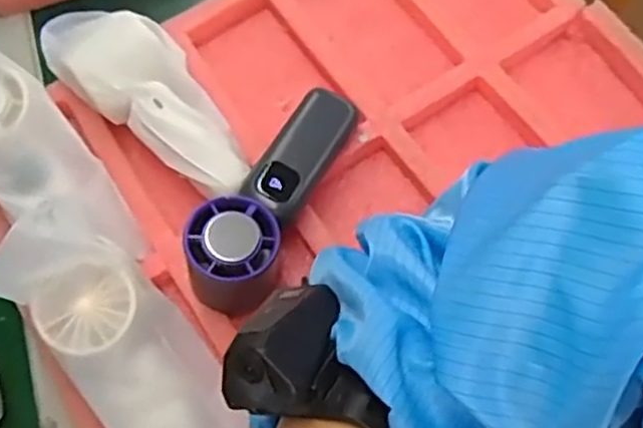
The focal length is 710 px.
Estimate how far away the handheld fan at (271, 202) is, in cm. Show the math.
Opposite edges: (317, 87), (205, 306)
Actual size ~ 15.3 cm
Size in the image = sqrt((317 - 205)**2 + (306 - 87)**2) = 246 px
Depth = focal length * actual size / size in the image = 710 * 15.3 / 246 = 44.2 cm
